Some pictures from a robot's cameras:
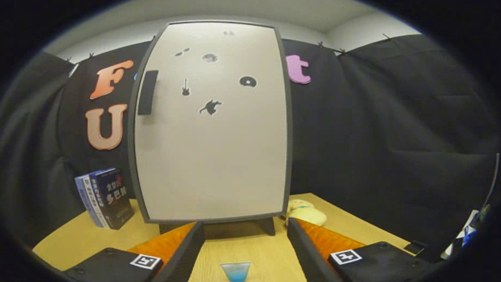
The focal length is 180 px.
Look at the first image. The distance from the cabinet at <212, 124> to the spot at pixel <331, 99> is 96.3 centimeters.
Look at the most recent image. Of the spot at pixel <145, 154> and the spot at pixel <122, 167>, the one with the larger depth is the spot at pixel <122, 167>.
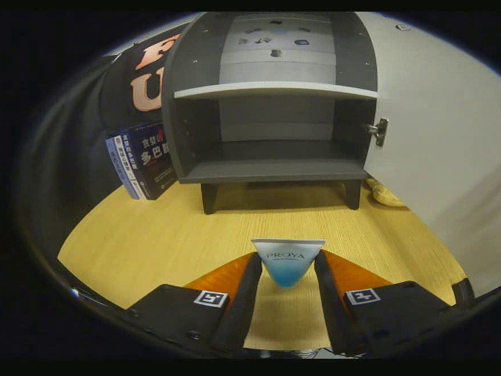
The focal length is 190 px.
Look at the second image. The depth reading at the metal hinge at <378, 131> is 30.9 centimeters.
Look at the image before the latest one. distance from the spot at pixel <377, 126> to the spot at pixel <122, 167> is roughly 152.9 centimeters
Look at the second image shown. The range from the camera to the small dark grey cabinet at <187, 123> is 43.5 centimeters.
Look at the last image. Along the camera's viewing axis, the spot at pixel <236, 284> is 9.8 centimeters out.
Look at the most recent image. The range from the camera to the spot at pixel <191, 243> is 41.4 centimeters.
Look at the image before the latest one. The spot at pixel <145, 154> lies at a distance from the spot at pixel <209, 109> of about 20.5 centimeters.
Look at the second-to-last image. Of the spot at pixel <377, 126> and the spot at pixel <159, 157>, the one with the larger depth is the spot at pixel <377, 126>.
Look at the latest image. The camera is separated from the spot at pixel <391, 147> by 27.5 centimeters.
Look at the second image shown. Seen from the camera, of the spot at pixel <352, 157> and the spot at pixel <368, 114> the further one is the spot at pixel <352, 157>.
